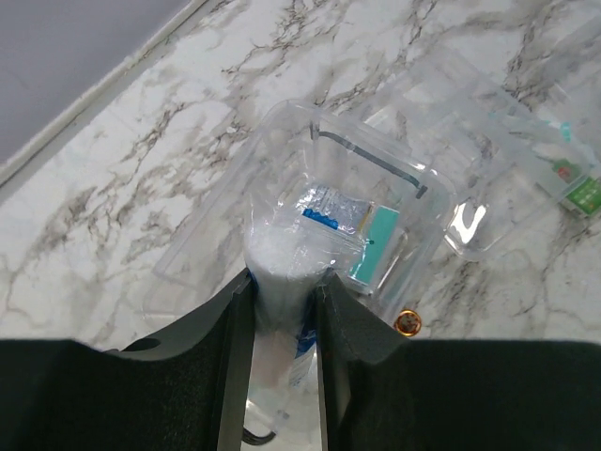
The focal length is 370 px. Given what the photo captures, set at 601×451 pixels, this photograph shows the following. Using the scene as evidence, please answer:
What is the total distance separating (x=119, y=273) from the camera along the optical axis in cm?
39.5

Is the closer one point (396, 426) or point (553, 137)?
point (396, 426)

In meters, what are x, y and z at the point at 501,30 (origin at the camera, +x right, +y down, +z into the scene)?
(0.241, -0.243, 0.443)

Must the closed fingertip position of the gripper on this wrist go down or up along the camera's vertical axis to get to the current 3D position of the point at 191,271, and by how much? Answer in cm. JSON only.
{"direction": "down", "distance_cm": 2.5}

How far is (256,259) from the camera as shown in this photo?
121 mm

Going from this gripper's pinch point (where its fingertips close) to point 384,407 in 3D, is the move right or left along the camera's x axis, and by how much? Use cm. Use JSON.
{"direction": "right", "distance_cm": 1.7}

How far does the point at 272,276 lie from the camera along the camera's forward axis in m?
0.121

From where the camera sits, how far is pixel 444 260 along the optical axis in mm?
377

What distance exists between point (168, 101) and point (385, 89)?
0.261 meters

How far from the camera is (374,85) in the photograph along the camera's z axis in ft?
1.423

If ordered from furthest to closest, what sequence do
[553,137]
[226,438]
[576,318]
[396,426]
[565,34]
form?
[565,34] > [553,137] > [576,318] > [226,438] > [396,426]

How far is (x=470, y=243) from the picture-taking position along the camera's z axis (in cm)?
38.0

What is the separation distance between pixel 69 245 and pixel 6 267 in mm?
75

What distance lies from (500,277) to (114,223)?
417 mm

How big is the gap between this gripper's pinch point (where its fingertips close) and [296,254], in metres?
0.030

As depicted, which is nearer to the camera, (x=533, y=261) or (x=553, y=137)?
(x=533, y=261)

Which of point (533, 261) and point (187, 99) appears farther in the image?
point (187, 99)

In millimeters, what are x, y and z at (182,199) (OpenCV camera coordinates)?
(-136, -34, 412)

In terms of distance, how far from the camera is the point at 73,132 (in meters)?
0.444

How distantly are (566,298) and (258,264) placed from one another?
369 millimetres

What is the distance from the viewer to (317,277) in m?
0.122

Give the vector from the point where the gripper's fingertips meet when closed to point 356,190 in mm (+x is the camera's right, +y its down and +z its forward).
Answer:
(64, -62, 253)

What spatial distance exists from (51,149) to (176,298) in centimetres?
24.7

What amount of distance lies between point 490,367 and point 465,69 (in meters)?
0.480

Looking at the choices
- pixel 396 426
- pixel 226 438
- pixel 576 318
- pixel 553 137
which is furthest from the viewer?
pixel 553 137

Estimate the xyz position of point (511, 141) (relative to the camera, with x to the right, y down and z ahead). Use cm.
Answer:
(23.0, -9.9, 40.4)

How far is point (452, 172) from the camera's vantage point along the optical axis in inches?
15.78
